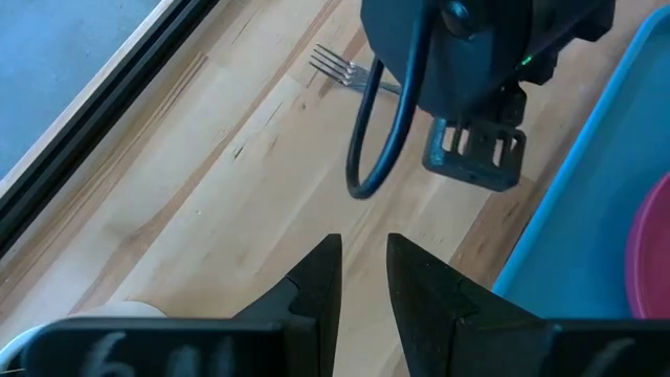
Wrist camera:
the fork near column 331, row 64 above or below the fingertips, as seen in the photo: above
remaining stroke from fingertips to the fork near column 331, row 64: 250mm
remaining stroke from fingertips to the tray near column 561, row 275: 163mm
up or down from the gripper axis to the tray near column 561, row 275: down
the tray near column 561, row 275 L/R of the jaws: right
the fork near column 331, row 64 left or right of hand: left
